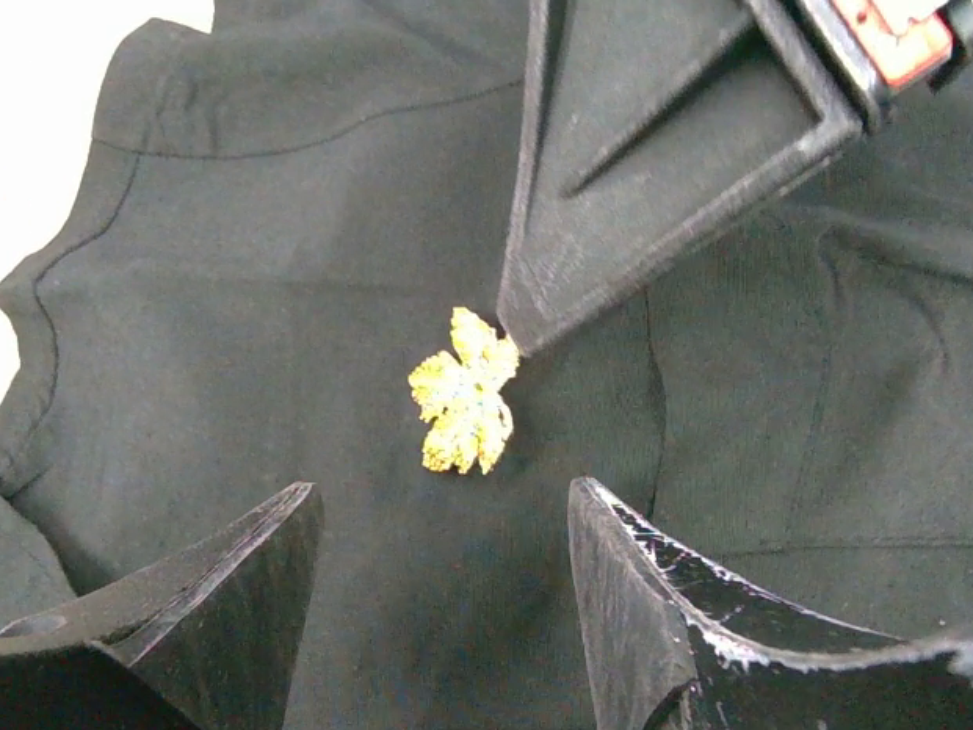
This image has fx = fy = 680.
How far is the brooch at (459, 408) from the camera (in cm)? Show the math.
Real span ≈ 4.3 cm
Edge pixels: (454, 470), (469, 308)
Apparent span = √((469 - 454)² + (470 - 308)²) = 163 px
Distance from the camera = focal length × real span / apparent span = 680 × 4.3 / 163 = 17.9 cm
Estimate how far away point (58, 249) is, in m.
0.211
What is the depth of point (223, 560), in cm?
9.6
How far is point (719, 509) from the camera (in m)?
0.160
